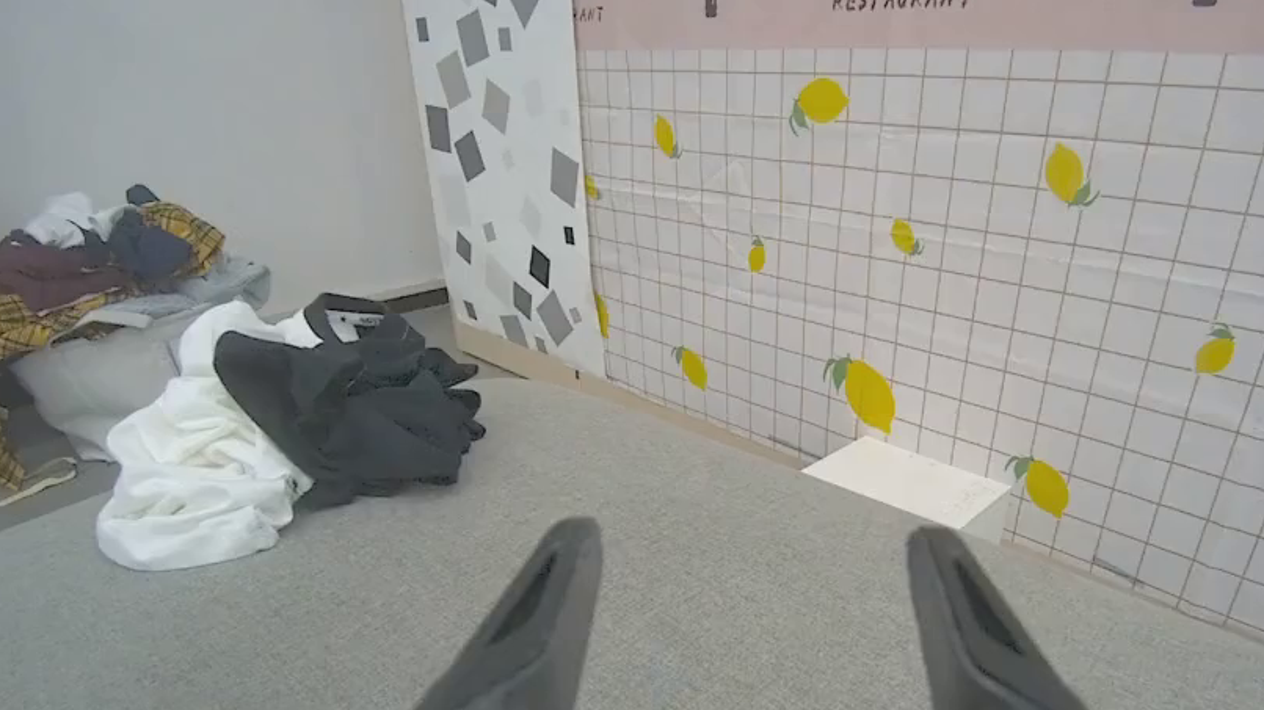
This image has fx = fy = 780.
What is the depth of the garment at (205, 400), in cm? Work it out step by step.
Real span ~ 15.1 cm
Edge pixels: (202, 564), (208, 310)
Span in pixels = sqrt((208 - 202)**2 + (564 - 310)**2) = 254 px
Distance from the camera = focal length * real span / span in pixels = 780 * 15.1 / 254 = 46.4 cm
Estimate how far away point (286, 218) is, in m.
1.725
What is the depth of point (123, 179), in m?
1.486
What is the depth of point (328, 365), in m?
0.442
